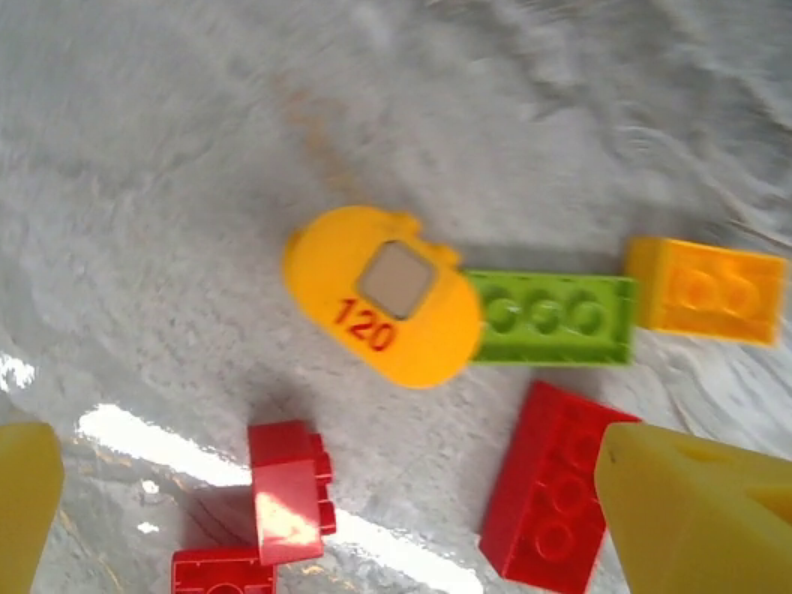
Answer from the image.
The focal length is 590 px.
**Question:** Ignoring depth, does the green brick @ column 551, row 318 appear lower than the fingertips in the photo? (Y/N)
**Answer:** N

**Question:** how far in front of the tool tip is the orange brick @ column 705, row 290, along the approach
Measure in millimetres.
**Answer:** Approx. 104mm

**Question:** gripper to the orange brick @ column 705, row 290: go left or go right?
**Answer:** Right

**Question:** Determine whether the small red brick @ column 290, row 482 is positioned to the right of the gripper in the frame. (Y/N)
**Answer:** N

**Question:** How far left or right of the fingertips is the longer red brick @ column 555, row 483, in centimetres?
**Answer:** 7.6cm right

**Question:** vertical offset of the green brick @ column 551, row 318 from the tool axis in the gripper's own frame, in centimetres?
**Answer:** 4.2cm down

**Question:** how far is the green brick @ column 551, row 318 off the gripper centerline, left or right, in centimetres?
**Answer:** 7.8cm right

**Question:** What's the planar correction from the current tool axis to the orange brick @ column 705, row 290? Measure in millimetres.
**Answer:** 130mm right, then 31mm down

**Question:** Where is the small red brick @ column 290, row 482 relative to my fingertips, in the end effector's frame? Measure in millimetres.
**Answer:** 10mm left, then 66mm down, then 53mm forward

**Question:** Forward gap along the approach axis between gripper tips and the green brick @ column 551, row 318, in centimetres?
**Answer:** Approx. 10.3cm

